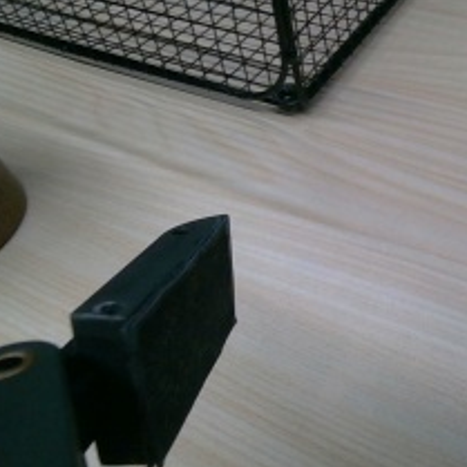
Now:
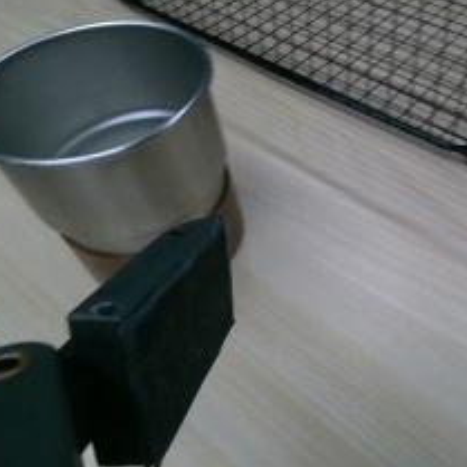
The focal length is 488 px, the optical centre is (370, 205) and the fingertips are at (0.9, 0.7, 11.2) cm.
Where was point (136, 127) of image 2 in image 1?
out of view
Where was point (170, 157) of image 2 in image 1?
out of view
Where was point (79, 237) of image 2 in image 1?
out of view
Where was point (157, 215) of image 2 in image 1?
out of view
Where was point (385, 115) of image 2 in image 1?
[185, 75]
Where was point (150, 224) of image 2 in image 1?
out of view
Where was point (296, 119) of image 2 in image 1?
[96, 95]
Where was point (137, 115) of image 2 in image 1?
out of view
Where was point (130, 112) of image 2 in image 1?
out of view
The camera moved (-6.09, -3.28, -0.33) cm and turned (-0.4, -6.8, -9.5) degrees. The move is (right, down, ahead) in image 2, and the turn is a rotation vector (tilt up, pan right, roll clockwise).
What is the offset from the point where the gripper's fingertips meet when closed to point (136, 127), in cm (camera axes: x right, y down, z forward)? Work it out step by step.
Match in image 1: out of view, so can't triangulate
Estimated depth ≈ 21.1 cm
Right of the camera = (x - centre x) · depth / focal length = (136 - 370) · 21.1 / 488 = -10.1 cm
Down from the camera = (y - centre y) · depth / focal length = (127 - 205) · 21.1 / 488 = -3.4 cm
From the fingertips = (right, down, depth) - fingertips = (-10.1, -3.4, 21.1) - (0.9, 0.7, 11.2) = (-11.0, -4.1, 9.9) cm
If I closed now, would that point be between the fingertips? no
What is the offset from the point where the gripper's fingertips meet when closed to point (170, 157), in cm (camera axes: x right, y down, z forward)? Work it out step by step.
Match in image 1: out of view, so can't triangulate
Estimated depth ≈ 15.3 cm
Right of the camera = (x - centre x) · depth / focal length = (170 - 370) · 15.3 / 488 = -6.3 cm
Down from the camera = (y - centre y) · depth / focal length = (157 - 205) · 15.3 / 488 = -1.5 cm
From the fingertips = (right, down, depth) - fingertips = (-6.3, -1.5, 15.3) - (0.9, 0.7, 11.2) = (-7.2, -2.2, 4.1) cm
If I closed now, would that point be between the fingertips? no
